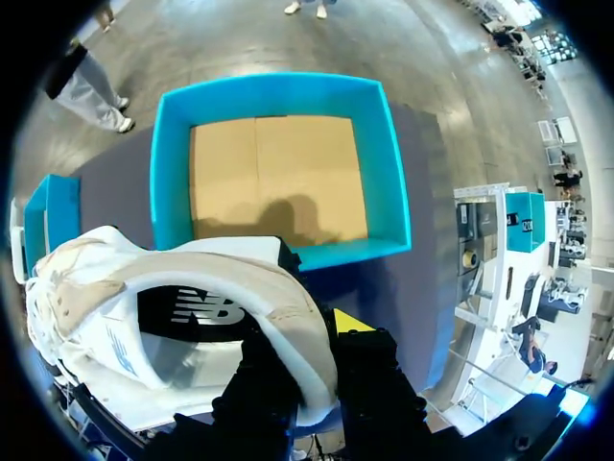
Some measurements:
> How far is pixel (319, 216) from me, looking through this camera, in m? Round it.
About 0.39 m
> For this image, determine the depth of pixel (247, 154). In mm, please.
About 351 mm
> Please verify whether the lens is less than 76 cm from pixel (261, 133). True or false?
True
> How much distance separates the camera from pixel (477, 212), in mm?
About 899 mm
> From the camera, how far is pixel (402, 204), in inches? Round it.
About 12 in
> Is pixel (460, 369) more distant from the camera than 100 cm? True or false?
True
